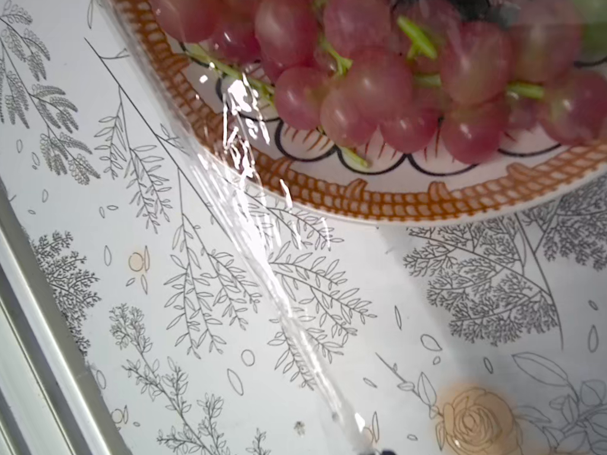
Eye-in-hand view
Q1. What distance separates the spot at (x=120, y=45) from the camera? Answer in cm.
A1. I'd say 19.4cm.

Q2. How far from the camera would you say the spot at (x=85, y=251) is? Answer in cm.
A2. Somewhere near 19.8cm.

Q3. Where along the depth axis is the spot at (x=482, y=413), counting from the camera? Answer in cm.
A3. Roughly 13.8cm.

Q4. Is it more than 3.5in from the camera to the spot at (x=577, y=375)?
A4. Yes

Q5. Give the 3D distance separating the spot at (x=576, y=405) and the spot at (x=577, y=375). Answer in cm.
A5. Best guess: 1.0cm.

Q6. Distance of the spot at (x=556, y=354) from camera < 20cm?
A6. Yes

